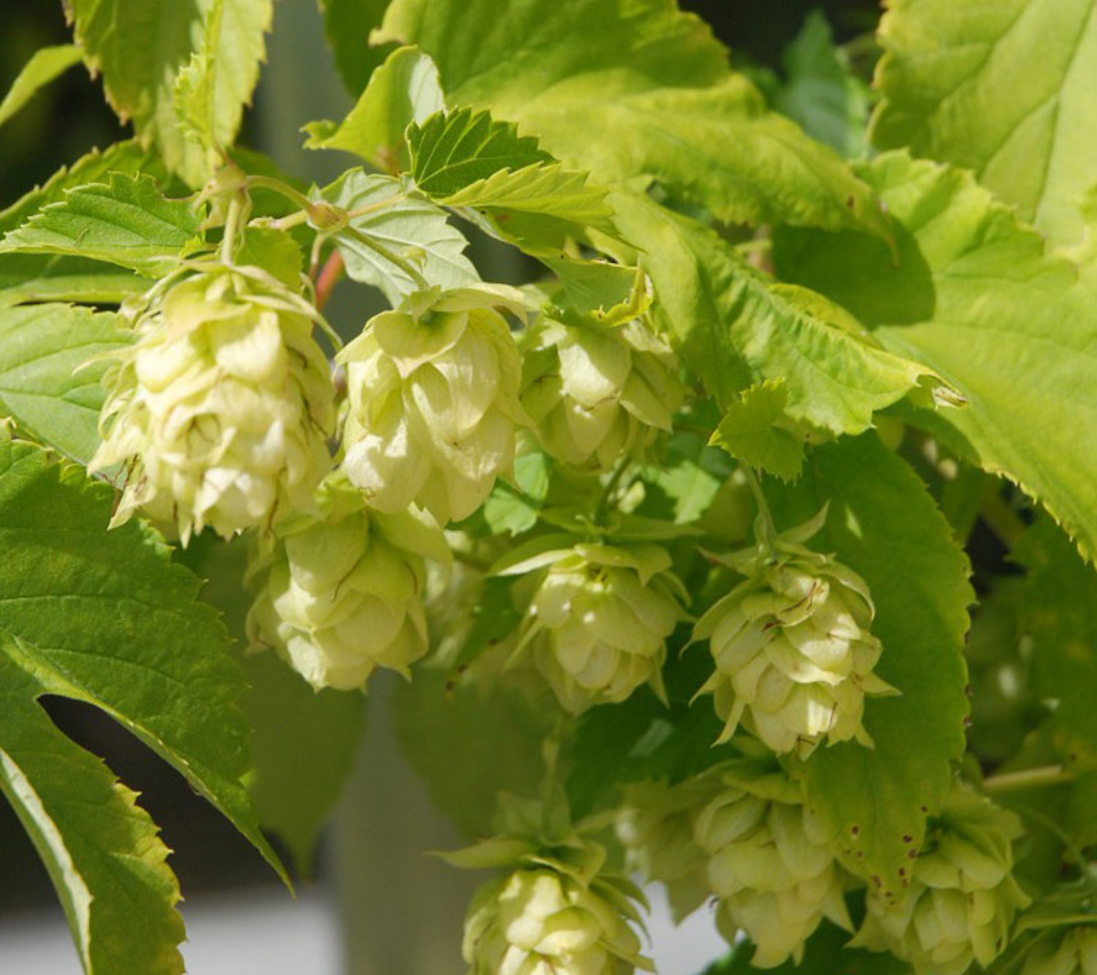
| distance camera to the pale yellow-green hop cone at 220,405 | 0.262 m |
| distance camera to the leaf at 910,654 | 0.333 m |
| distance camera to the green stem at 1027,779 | 0.381 m |
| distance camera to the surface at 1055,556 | 0.366 m |
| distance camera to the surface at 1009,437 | 0.338 m |
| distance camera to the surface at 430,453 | 0.286 m |
